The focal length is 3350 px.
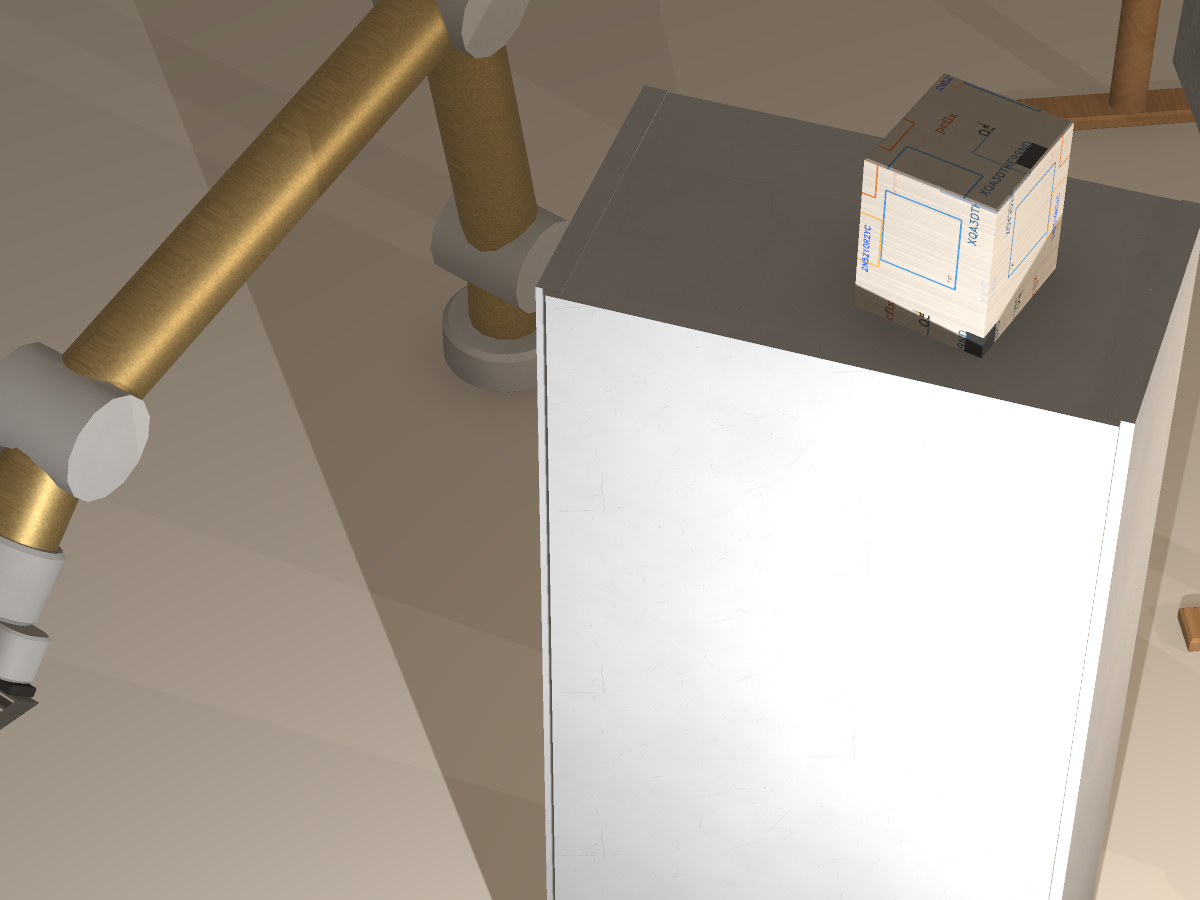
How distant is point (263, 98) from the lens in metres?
2.498

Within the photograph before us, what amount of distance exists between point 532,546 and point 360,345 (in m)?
0.227

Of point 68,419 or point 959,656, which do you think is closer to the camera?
point 959,656

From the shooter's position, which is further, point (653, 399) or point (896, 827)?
point (896, 827)

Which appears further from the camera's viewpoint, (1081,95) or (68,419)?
(1081,95)

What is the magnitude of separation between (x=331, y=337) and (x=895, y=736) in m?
0.804

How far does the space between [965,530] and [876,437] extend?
2.45 inches

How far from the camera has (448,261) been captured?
2.224 m

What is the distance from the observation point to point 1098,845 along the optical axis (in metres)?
1.825

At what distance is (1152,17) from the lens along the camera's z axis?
2406 millimetres

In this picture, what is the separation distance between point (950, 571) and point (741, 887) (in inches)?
11.11

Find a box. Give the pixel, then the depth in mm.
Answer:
[961,214], 1409 mm

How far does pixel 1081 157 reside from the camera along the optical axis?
2.448m

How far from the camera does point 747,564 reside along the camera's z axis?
5.119 ft

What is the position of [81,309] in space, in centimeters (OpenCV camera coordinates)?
(-36.1, -9.8, 233.0)

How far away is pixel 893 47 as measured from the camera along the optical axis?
2.542 metres

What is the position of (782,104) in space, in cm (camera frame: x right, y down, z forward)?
(13.6, -25.7, 249.3)

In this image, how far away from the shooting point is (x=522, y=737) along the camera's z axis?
205.0 cm
